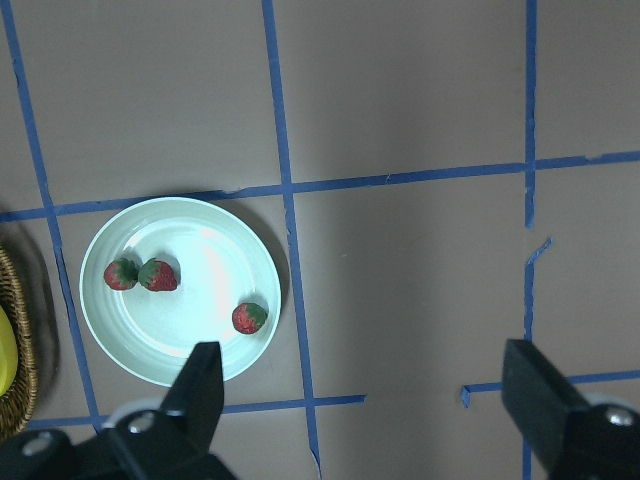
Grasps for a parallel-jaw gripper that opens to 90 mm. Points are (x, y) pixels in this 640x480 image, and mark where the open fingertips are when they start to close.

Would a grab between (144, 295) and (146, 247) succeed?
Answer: Yes

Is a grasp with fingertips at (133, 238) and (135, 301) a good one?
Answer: Yes

